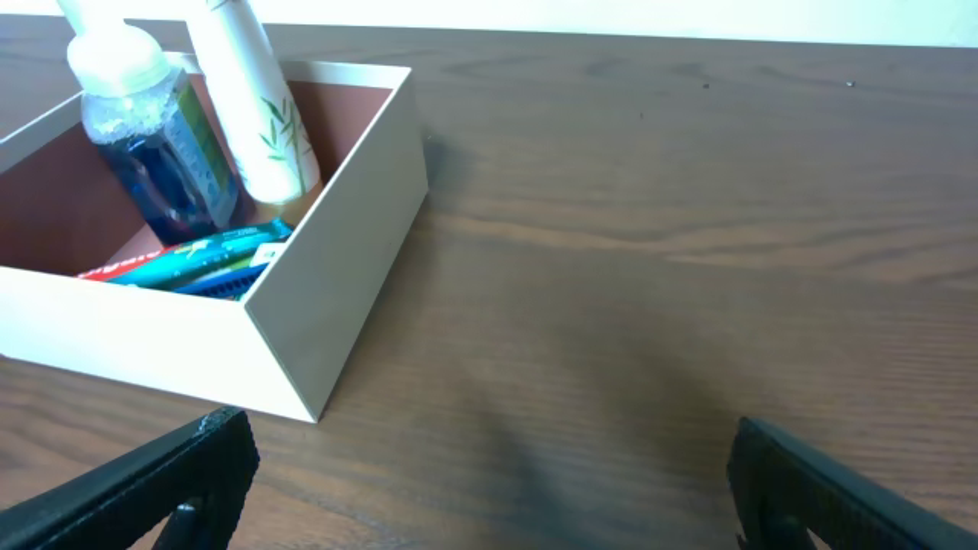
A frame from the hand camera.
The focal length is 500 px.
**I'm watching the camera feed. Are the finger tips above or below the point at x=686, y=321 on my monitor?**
Below.

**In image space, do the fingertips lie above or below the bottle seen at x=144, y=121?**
Below.

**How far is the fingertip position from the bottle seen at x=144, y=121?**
10 inches.

